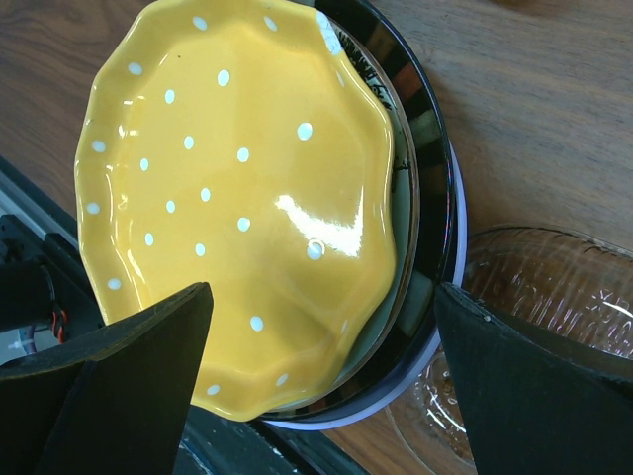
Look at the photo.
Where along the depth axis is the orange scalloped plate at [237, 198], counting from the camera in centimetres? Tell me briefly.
Somewhere near 18.2 cm.
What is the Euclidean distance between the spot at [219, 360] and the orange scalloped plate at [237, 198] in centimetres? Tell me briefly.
Looks like 8.4 cm.
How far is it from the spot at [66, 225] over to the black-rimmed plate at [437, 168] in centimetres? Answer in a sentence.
That's roughly 38.0 cm.
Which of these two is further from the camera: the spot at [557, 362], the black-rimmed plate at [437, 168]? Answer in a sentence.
The black-rimmed plate at [437, 168] is further.
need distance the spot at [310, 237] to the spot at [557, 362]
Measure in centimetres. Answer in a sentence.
I'd say 10.7 cm.
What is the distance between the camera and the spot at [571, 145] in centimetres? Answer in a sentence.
That's 17.3 cm.
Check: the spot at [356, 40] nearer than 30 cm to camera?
yep
